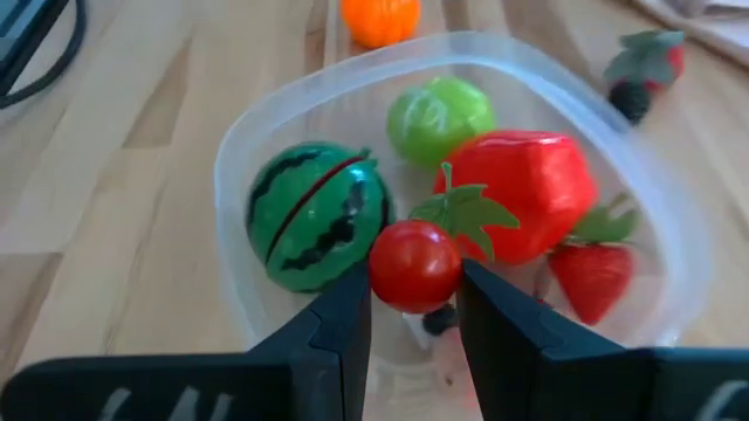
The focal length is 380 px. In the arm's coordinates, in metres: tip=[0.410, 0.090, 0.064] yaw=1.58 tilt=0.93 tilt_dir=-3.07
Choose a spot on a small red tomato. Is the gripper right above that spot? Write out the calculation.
Small red tomato: at (414, 263)
Going straight down, the gripper lands at: (419, 276)
Error right in the image ≈ -0.002 m
Error up in the image ≈ -0.004 m
Image right, in the arm's axes = (cos(yaw), sin(yaw)) = (cos(1.58), sin(1.58)) = (-0.009, 1.000)
Image up, in the arm's axes = (-sin(yaw), cos(yaw)) = (-1.000, -0.009)
Move = error right × image right + error up × image up = -0.002 × (-0.009, 1.000) + (-0.004) × (-1.000, -0.009) = (0.004, -0.002) m
Goal = tip + move = (0.410, 0.090) + (0.004, -0.002) = (0.414, 0.088) m
Distance to move = √(0.004² + (-0.002)²) = 0.004 m
Lined up (within 0.02 m)? 0.004 < 0.02, so yes
